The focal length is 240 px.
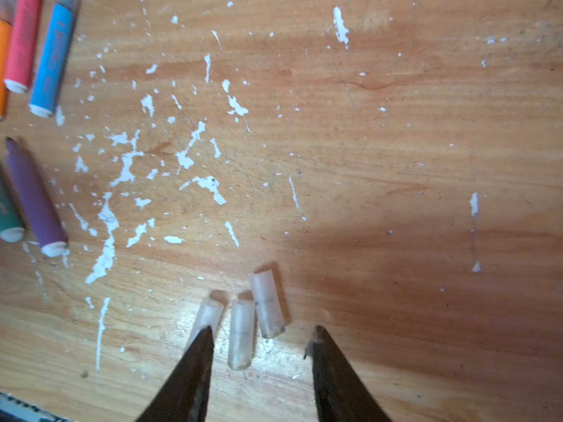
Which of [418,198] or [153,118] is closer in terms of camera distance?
[418,198]

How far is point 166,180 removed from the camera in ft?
0.59

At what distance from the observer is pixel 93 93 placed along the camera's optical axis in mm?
200

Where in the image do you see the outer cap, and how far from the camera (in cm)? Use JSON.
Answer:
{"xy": [207, 314], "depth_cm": 15.8}

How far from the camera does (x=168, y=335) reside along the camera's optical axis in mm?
167

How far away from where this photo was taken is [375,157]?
0.16 metres

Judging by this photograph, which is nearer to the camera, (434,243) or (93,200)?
(434,243)

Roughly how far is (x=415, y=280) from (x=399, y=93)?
0.362 ft

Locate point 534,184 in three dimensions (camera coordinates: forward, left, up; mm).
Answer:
(143, -139, 14)

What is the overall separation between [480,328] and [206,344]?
0.15 m

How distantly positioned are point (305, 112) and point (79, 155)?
0.652 ft

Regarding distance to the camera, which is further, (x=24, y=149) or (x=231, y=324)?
(x=24, y=149)

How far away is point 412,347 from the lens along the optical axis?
144mm

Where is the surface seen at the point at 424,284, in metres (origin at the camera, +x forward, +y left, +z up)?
(0.146, -0.082, -0.040)

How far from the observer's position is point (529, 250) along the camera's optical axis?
0.460 ft

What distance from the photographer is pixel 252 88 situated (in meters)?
0.17

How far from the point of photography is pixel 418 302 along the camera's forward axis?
0.478 feet
